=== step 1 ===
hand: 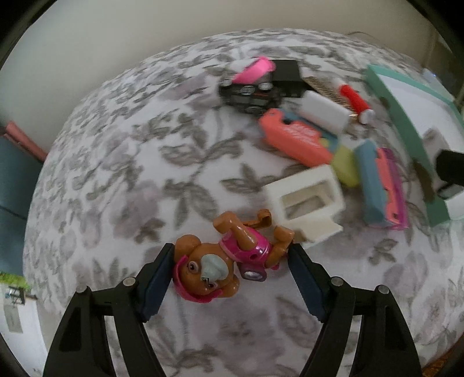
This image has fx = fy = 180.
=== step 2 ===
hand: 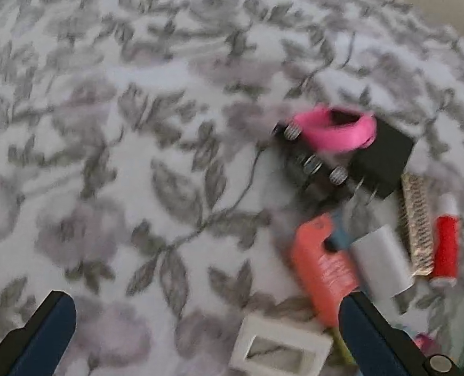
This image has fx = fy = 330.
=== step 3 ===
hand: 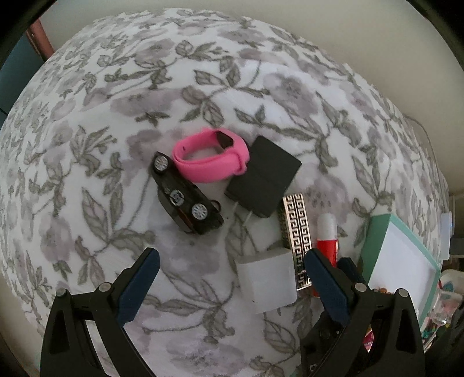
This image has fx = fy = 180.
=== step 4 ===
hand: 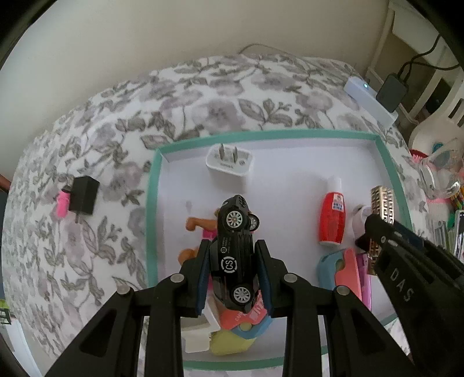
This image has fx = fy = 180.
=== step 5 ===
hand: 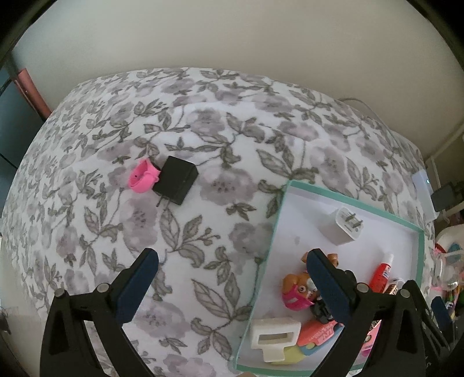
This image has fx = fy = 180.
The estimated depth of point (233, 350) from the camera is 15.8 centimetres.
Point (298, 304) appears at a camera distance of 14.6 centimetres.
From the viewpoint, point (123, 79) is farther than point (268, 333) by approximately 22.9 centimetres.
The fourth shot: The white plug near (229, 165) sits 15.3 centimetres from the camera.
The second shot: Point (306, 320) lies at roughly 19.8 centimetres from the camera.
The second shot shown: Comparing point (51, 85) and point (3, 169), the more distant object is point (51, 85).
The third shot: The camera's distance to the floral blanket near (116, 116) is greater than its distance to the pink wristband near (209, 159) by 3.8 centimetres.
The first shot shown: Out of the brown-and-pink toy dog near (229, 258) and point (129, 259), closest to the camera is the brown-and-pink toy dog near (229, 258).
